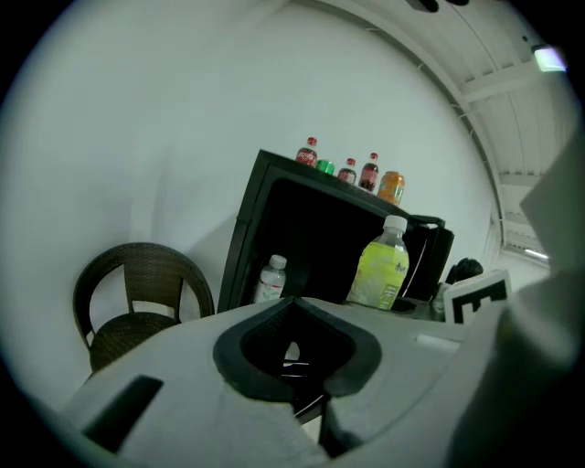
Input: i need the depth for pixel (378, 151)
I need it in m. Just the number.
Output: 0.622
Input: What's the 3D distance pixel (209, 300) to pixel (209, 285) (m)? Just the number.
Output: 0.198
Input: I'd like to know the distance between pixel (207, 137) and pixel (378, 151). I need it in m. Just the number.
Output: 0.861
